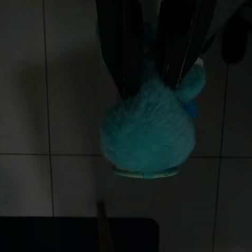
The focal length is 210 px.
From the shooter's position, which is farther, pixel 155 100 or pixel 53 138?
pixel 53 138

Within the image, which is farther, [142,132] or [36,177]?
[36,177]

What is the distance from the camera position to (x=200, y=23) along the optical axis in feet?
0.234

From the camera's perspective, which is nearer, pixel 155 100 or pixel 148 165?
pixel 155 100

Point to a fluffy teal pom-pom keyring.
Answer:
(147, 131)

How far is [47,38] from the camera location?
710 millimetres

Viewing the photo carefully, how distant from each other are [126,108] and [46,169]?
2.561 ft

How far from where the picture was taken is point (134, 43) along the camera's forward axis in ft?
0.232

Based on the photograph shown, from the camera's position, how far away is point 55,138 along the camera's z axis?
771mm

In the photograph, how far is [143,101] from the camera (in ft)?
0.284

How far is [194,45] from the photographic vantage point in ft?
0.252

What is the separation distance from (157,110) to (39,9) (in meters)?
0.776

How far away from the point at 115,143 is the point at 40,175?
0.787 metres

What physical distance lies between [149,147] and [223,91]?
73.1 cm

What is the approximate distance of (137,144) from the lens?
9.7 cm

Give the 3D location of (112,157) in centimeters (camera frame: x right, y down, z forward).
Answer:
(-0.7, 1.7, 10.9)

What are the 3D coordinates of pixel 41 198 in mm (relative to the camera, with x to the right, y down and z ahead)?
(-334, 286, 815)

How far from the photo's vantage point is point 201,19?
0.071 metres
